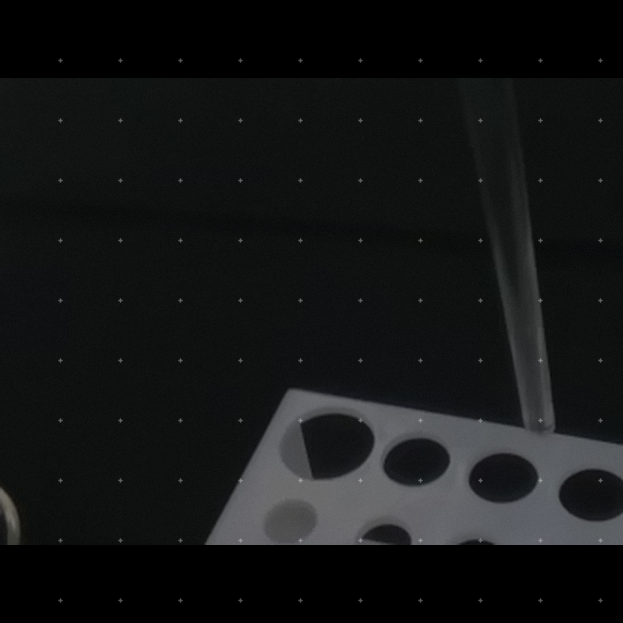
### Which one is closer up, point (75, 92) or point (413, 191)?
Point (413, 191).

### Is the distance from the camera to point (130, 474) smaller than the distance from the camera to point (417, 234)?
Yes.

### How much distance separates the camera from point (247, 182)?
About 0.657 m.

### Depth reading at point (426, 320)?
About 0.548 m.

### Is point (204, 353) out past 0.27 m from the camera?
Yes.

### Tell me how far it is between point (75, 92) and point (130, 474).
About 0.344 m.

